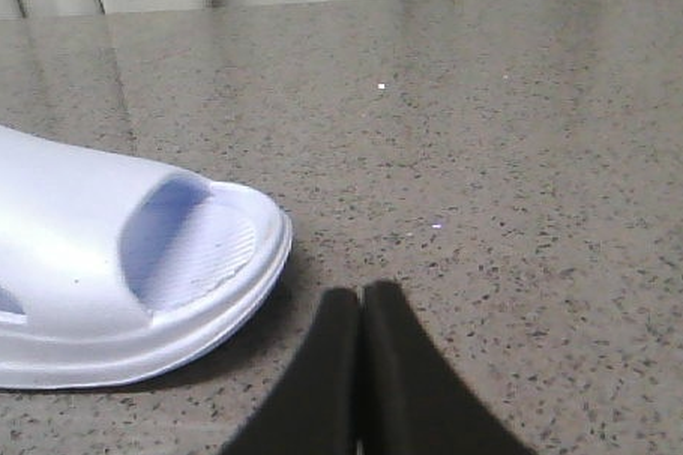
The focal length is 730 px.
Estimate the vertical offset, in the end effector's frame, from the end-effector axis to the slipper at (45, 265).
down 4cm
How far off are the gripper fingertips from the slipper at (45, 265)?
14cm
